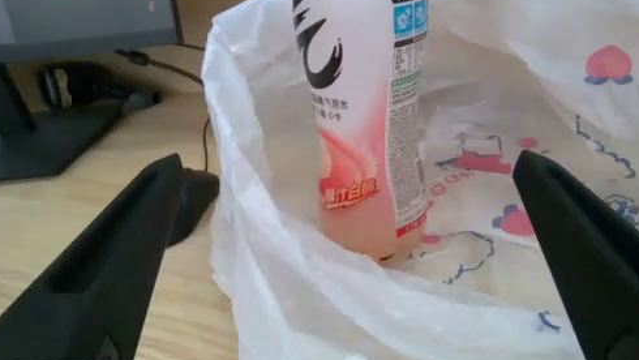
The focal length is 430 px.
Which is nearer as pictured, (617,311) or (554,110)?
(617,311)

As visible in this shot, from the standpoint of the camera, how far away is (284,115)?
0.334m

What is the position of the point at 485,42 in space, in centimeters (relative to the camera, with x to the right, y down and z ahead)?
(12.6, -10.5, 32.5)

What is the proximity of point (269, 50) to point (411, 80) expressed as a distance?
0.125 metres

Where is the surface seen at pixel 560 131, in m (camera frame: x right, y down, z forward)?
(0.194, -0.039, 0.343)

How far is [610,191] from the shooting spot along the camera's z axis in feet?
0.959

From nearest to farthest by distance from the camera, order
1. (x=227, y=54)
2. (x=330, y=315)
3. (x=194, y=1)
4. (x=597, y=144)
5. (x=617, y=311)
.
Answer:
(x=617, y=311) → (x=330, y=315) → (x=227, y=54) → (x=597, y=144) → (x=194, y=1)

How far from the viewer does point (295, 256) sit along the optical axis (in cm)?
18.7

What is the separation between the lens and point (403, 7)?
0.612 feet

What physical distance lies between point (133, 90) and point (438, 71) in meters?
0.436

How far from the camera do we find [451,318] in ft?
0.637

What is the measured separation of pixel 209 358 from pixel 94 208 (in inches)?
8.48

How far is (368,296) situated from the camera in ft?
0.607

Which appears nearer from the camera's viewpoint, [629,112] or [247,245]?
[247,245]

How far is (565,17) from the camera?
0.896ft

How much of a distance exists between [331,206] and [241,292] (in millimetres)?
77

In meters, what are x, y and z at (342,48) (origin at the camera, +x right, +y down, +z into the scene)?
(0.010, -0.059, 0.194)

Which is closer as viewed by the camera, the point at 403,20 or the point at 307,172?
the point at 403,20

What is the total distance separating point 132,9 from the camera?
1.389ft

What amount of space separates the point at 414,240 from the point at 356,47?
0.130 metres

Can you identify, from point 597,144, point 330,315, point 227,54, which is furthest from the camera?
point 597,144

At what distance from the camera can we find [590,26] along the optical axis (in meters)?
0.271

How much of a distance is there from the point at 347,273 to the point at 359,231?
0.062 meters
